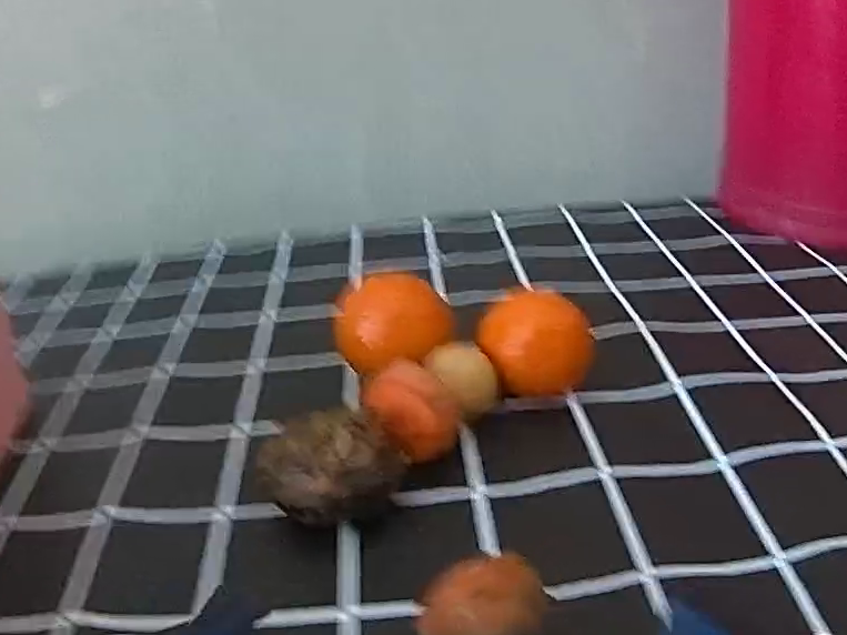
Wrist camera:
Would light from a torch held at the dark brown fruit at pixel 331,469 have to travel right or left across the picture to reach the small yellowish fruit at pixel 466,373?
(a) right
(b) left
Answer: (a) right
If a robot correctly reported which side of the small yellowish fruit at pixel 466,373 the dark brown fruit at pixel 331,469 is on, what did it report, right or left?
(a) right
(b) left
Answer: (b) left
Suppose the photo is turned upside down. Does the small yellowish fruit at pixel 466,373 end up nearer the top than the dark brown fruit at pixel 331,469?
(a) yes
(b) no
Answer: (b) no
Would a line sliding down from the top of the photo reach the small yellowish fruit at pixel 466,373 before the dark brown fruit at pixel 331,469?
(a) yes
(b) no
Answer: (a) yes
